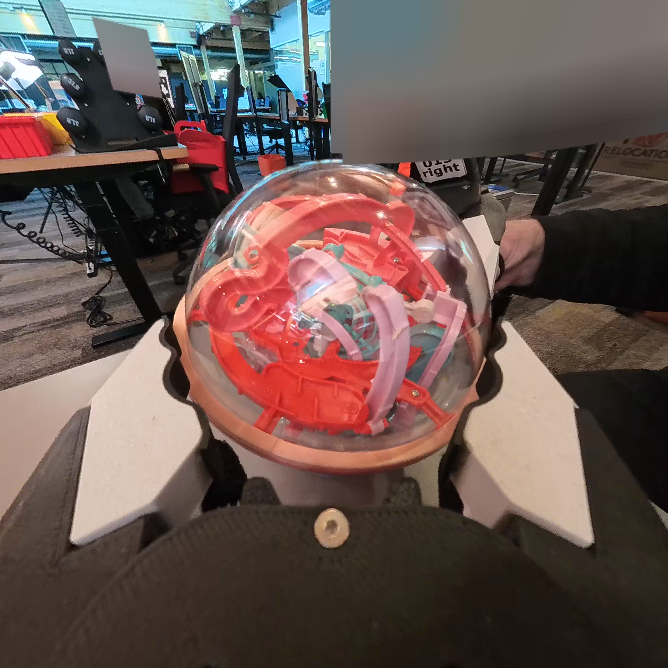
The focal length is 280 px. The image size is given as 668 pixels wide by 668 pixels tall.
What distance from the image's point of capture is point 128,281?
1269 mm

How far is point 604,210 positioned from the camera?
28.6 cm

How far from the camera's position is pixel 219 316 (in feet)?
0.365

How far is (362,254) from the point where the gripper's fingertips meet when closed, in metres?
0.043

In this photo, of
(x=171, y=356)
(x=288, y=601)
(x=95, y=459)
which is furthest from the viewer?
(x=171, y=356)

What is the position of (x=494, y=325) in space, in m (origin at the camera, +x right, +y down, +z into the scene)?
(0.066, -0.003, 0.115)

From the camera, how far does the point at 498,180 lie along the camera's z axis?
3846mm

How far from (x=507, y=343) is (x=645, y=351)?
1823 millimetres

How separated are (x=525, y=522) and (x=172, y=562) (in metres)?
0.063

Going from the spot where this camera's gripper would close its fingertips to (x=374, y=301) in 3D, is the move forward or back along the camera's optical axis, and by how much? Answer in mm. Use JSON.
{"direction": "back", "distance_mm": 46}

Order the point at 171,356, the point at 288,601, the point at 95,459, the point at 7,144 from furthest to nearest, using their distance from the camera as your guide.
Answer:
the point at 7,144, the point at 171,356, the point at 95,459, the point at 288,601

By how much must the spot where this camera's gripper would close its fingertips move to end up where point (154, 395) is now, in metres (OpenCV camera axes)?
(-0.052, 0.033, -0.071)

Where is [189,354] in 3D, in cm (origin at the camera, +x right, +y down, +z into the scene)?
(-5.9, 0.9, 11.5)

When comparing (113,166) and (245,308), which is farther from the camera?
(113,166)

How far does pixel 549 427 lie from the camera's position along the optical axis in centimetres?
7.2

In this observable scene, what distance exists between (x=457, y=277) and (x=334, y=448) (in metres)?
0.084

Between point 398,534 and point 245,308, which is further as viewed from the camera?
point 245,308

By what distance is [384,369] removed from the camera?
10.3 centimetres

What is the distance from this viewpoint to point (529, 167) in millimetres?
4342

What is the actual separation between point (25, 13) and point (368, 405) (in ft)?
29.573

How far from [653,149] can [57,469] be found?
6.113 m

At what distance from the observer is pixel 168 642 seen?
0.124ft

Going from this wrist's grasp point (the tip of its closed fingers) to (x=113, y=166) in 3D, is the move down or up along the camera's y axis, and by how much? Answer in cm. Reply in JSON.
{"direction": "up", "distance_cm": 59.4}

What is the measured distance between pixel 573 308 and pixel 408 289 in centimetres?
196.5

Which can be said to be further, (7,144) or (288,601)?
(7,144)

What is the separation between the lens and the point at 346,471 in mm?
105

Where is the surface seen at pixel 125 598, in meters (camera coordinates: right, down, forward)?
(-0.031, 0.039, 0.041)
